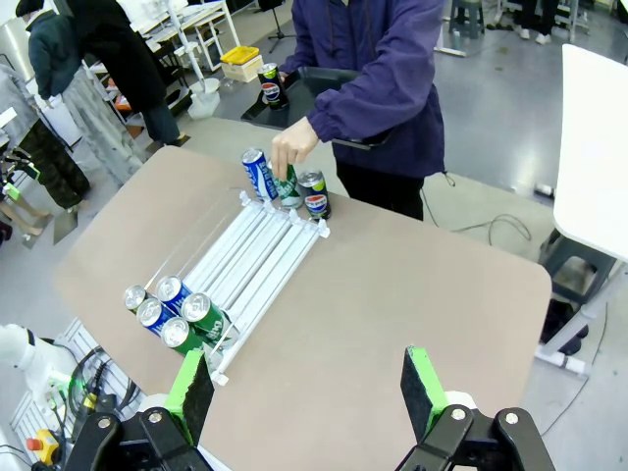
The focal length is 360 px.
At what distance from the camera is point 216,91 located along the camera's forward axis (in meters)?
2.83

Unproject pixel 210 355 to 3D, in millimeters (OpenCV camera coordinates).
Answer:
(-182, 193, 583)

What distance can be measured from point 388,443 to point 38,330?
8.181 feet

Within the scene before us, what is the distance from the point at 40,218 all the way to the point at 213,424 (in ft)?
10.25

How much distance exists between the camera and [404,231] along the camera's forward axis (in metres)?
0.71

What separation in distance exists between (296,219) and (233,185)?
23.7 cm

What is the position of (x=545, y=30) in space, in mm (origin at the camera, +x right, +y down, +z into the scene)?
(2326, -2161, 2602)

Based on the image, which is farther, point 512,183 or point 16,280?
point 16,280

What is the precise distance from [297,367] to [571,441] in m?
1.33

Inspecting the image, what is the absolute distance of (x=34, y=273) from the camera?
7.373ft

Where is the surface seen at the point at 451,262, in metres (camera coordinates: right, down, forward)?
(0.263, 0.034, 0.652)

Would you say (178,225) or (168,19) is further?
(168,19)

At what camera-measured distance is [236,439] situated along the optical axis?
54.2 centimetres

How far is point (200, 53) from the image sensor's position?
3.35 meters

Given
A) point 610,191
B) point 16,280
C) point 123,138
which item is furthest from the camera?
point 16,280

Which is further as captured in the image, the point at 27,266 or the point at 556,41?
the point at 556,41

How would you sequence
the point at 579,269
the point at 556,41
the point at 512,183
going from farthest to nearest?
1. the point at 556,41
2. the point at 512,183
3. the point at 579,269

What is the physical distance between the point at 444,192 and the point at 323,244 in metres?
1.35

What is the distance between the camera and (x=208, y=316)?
540 mm

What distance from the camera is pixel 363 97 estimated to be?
0.59 meters

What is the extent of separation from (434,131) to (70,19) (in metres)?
2.11

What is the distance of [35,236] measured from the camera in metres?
2.52

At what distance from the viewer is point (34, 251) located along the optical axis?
94.84 inches
